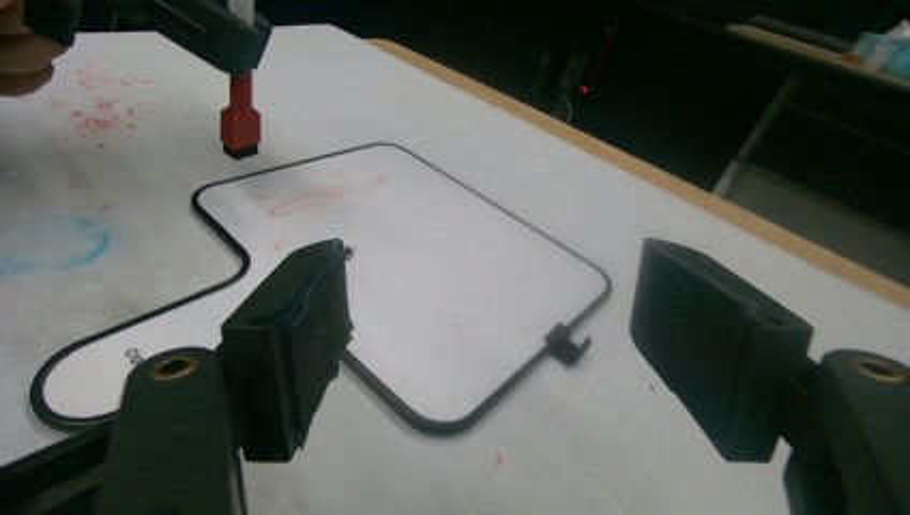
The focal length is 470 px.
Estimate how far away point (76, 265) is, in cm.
20.9
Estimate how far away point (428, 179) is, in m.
0.330
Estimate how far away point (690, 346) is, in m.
0.082
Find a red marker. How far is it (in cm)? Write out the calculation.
Pixel: (241, 121)
Edges: (241, 76), (241, 157)
Apparent size = 157 − 76 = 81 px
Actual size ≈ 3.9 cm
Distance = focal length × actual size ÷ apparent size = 470 × 3.9 ÷ 81 = 22.6 cm
